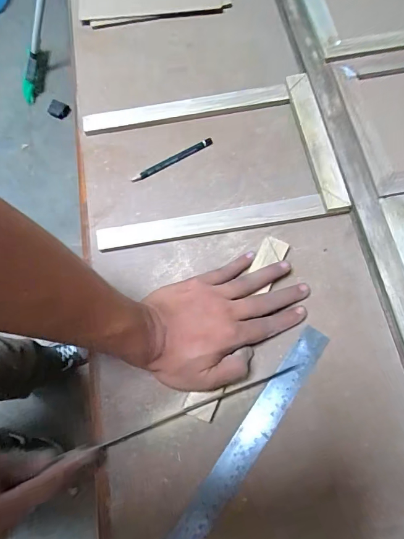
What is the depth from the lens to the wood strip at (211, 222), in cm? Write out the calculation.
Edge pixels: (97, 241), (323, 205)
Real size across the view ≈ 26.6 cm
Apparent size = √((323 − 97)² + (241 − 205)²) = 229 px
Focal length ≈ 350 px
Distance = focal length × real size ÷ apparent size = 350 × 26.6 ÷ 229 = 40.7 cm
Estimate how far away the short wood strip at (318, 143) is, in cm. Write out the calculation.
Edge pixels: (294, 74), (340, 212)
Real size across the view ≈ 17.7 cm
Apparent size = √((340 − 294)² + (212 − 74)²) = 145 px
Distance = focal length × real size ÷ apparent size = 350 × 17.7 ÷ 145 = 42.7 cm
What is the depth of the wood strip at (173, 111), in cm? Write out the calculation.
Edge pixels: (82, 126), (288, 93)
Real size across the view ≈ 27.2 cm
Apparent size = √((288 − 82)² + (126 − 93)²) = 209 px
Distance = focal length × real size ÷ apparent size = 350 × 27.2 ÷ 209 = 45.6 cm
